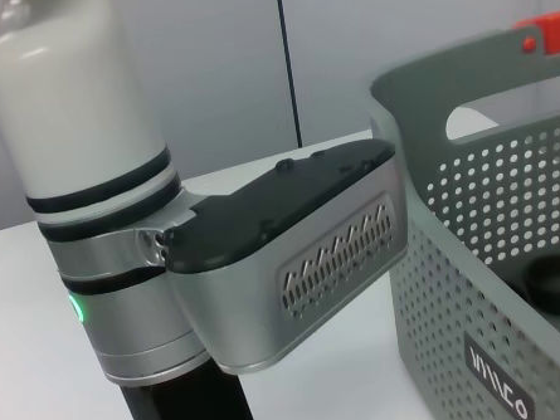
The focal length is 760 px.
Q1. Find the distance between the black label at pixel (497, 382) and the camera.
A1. 34.5 centimetres

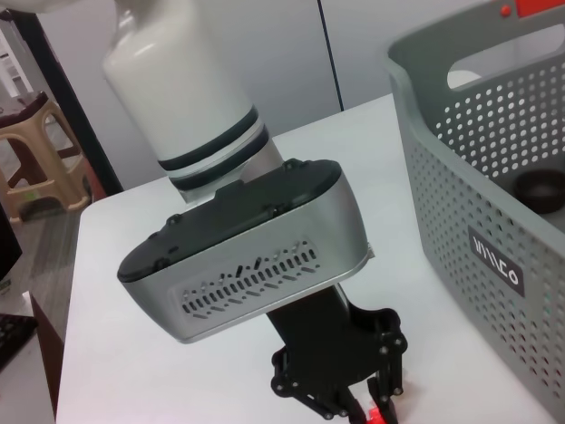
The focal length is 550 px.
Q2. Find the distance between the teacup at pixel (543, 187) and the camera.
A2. 51.0 centimetres

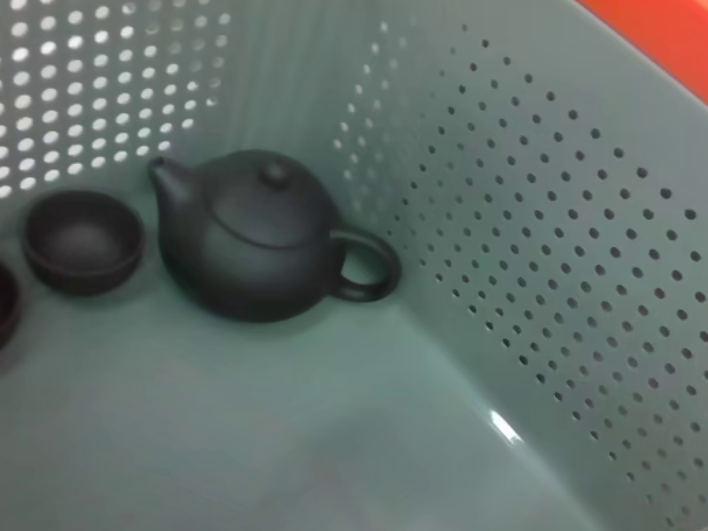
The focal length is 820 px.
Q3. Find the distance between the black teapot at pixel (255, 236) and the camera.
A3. 33.7 centimetres

